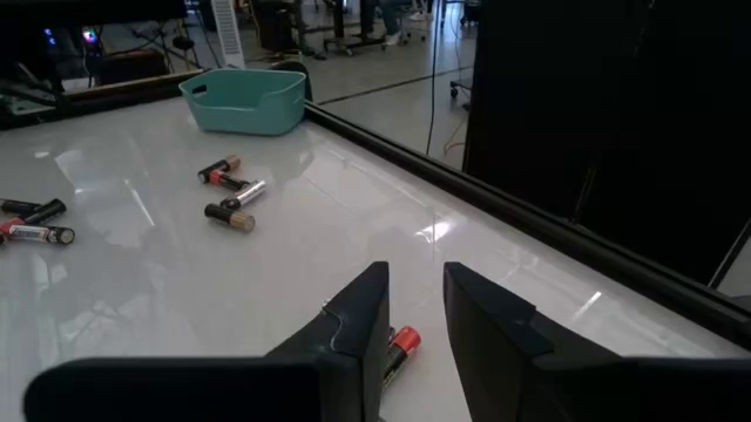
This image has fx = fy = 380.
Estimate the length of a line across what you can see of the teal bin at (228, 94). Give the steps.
True size ≈ 15.1 cm
Opposite edges: (186, 99), (305, 104)
Size in pixels = √((305 − 186)² + (104 − 99)²) = 119 px
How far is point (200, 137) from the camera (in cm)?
50.5
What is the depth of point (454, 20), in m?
5.27
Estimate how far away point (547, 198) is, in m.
1.64
